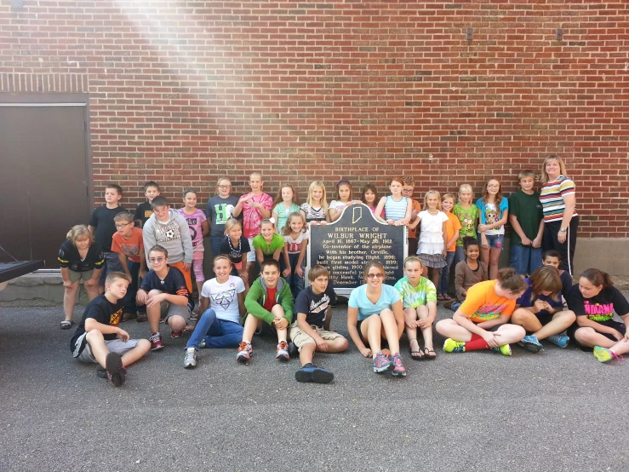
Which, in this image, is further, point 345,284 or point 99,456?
point 345,284

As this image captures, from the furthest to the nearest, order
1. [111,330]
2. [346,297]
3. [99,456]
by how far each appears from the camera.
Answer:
[346,297] > [111,330] > [99,456]

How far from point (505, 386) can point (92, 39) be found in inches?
284

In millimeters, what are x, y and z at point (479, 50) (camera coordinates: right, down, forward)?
(2518, -2823, 7516)

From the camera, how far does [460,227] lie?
284 inches

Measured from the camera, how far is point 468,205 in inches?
290

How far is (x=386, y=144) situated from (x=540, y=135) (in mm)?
2388

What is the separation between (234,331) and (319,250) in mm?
2141

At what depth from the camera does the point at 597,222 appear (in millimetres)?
7762

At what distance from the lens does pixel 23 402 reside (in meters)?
4.05

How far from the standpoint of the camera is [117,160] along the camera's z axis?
7512mm

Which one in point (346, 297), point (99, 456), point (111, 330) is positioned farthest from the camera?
point (346, 297)

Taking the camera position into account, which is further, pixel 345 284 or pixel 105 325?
pixel 345 284

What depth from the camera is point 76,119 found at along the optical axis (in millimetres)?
7508

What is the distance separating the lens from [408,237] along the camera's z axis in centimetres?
741

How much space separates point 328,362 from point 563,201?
14.8 feet

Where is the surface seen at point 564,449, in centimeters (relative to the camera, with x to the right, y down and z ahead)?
(165, 140, 324)

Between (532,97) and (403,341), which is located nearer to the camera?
(403,341)

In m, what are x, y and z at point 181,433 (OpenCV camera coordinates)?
(-0.93, 1.39, 3.47)

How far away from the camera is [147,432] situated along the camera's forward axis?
3.48 meters

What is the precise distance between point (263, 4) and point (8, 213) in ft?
16.6

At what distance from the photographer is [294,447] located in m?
3.29

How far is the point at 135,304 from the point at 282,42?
4.40 m
